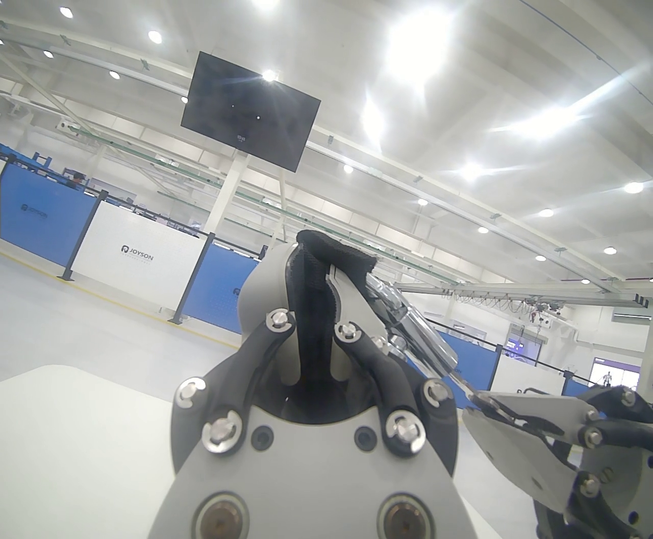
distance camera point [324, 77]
376.8 cm
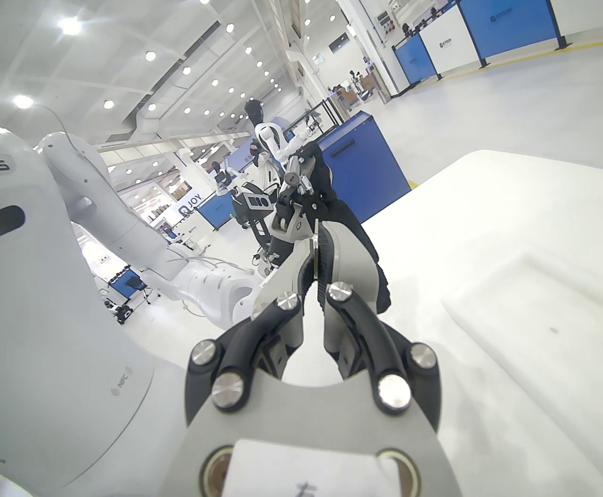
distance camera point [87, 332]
27.1 cm
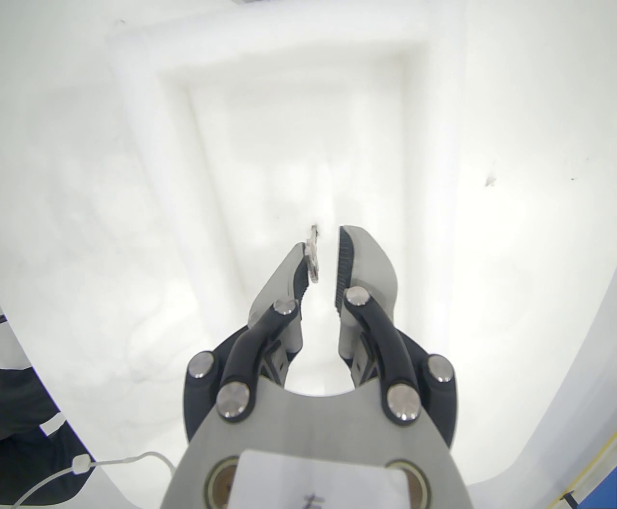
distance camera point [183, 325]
18.9 cm
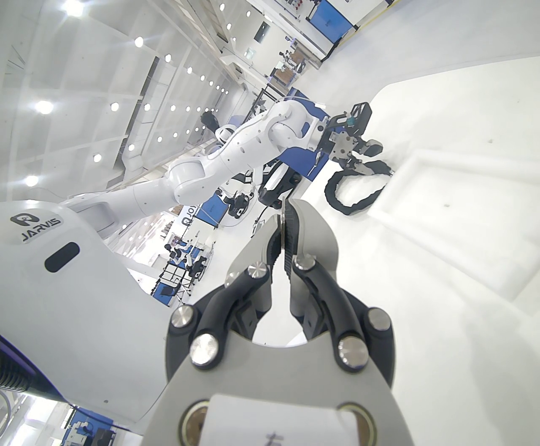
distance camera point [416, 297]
29.3 cm
